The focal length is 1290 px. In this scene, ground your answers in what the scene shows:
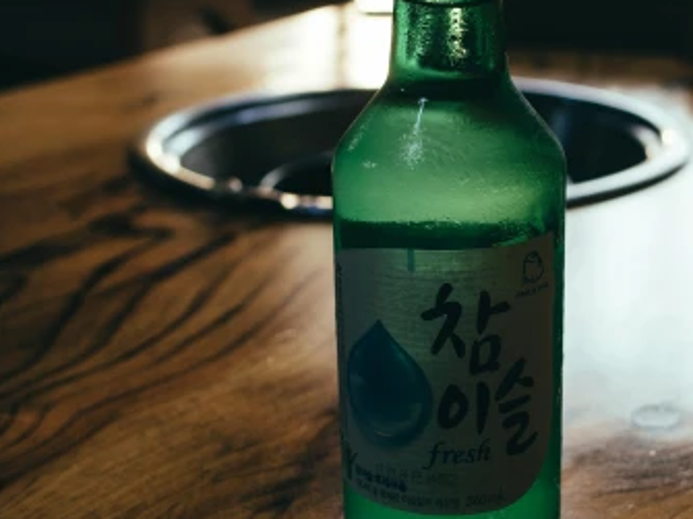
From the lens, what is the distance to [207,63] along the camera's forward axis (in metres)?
1.65

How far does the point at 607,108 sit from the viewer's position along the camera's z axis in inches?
52.3

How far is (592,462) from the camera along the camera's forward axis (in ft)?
2.05

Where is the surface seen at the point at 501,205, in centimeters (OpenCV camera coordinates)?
(6, -2, 51)

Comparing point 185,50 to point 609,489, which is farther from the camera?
point 185,50

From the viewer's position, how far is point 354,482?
51 cm

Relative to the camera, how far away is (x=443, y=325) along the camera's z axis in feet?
1.55

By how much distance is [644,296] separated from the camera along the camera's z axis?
0.83 meters

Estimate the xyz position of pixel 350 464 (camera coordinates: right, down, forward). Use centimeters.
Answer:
(0, 8, 51)

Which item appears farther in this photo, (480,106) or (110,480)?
(110,480)

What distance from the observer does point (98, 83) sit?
5.05 ft

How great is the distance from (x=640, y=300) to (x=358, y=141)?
0.37 m

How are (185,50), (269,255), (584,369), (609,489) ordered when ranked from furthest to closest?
(185,50), (269,255), (584,369), (609,489)

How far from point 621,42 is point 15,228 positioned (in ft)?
3.16

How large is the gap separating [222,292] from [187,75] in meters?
0.76

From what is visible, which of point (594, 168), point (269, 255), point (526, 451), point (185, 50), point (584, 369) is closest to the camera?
point (526, 451)

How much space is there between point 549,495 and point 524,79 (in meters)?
1.00

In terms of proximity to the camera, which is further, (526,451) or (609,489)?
(609,489)

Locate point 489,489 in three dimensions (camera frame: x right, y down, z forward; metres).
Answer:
(0.05, 0.09, 0.49)

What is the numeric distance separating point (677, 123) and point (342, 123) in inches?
15.1

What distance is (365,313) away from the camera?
0.49m

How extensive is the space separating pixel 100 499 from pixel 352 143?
0.70 feet

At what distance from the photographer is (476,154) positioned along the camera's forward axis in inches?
20.0
